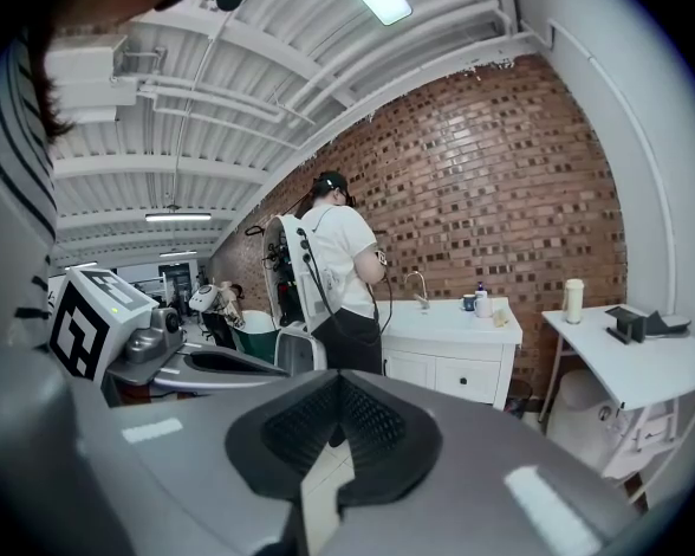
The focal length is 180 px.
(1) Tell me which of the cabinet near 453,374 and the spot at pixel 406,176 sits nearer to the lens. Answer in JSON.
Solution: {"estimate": "cabinet near 453,374"}
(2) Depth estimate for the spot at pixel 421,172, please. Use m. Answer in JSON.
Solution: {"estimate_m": 1.13}
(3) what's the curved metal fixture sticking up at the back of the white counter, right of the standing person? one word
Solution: faucet
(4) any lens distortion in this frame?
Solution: yes, strong fisheye distortion
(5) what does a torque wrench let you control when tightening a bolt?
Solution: how much torque is applied
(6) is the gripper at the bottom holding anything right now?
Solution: no, nothing held
